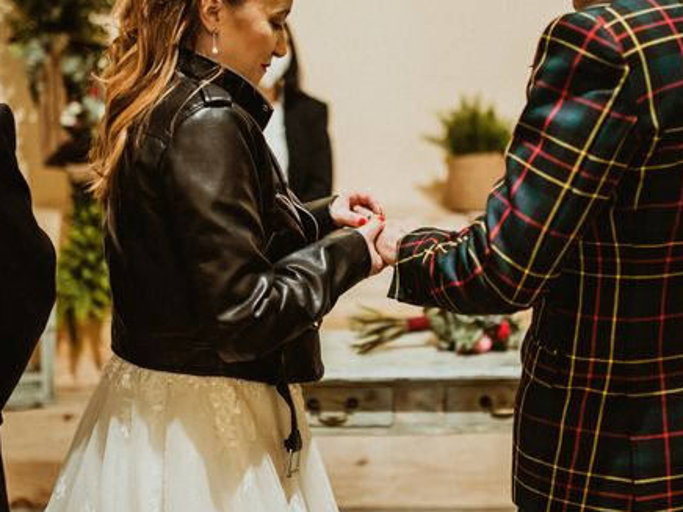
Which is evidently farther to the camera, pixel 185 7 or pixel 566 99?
pixel 185 7

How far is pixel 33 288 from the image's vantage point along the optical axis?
5.54 feet

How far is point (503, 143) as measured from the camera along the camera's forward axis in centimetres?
466

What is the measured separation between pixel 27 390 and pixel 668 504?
3216 millimetres

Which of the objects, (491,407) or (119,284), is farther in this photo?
(491,407)

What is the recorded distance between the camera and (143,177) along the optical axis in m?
1.55

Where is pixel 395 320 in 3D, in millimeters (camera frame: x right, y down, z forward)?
(188, 223, 3648)

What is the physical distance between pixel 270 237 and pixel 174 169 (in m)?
0.23

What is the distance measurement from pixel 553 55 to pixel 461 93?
3708 mm

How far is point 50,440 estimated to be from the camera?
397 centimetres

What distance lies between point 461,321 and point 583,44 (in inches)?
88.1

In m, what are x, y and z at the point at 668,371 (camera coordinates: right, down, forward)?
(0.45, 0.16, 1.43)

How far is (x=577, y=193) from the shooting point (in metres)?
1.32

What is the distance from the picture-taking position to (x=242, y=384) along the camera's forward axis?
1691 mm

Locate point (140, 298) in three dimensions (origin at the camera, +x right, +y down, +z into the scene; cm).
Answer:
(-31, 6, 164)

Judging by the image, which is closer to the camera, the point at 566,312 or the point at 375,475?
the point at 566,312

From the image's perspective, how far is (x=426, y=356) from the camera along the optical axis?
344 centimetres

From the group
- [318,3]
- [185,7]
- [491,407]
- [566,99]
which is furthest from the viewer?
[318,3]

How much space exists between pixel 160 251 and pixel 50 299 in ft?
0.88

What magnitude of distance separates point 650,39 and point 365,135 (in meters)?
3.80

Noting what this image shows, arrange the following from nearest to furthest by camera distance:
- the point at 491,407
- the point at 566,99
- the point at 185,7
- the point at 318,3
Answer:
1. the point at 566,99
2. the point at 185,7
3. the point at 491,407
4. the point at 318,3

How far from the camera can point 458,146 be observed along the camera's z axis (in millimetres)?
4727

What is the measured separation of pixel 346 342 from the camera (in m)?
3.66
